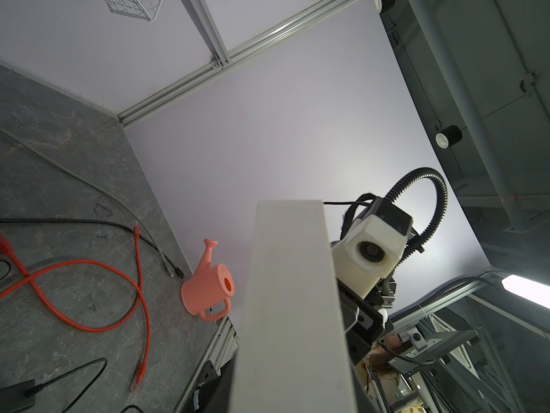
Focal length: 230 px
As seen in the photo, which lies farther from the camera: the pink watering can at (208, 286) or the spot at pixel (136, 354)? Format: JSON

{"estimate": "pink watering can at (208, 286)"}

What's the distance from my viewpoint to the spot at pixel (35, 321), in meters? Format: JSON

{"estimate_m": 0.33}

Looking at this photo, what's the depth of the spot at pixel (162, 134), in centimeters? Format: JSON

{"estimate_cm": 82}

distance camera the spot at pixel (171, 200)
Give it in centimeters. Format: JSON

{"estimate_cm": 82}

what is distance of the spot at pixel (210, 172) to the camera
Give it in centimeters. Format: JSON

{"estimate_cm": 83}

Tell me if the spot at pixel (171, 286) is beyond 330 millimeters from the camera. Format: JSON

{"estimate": true}

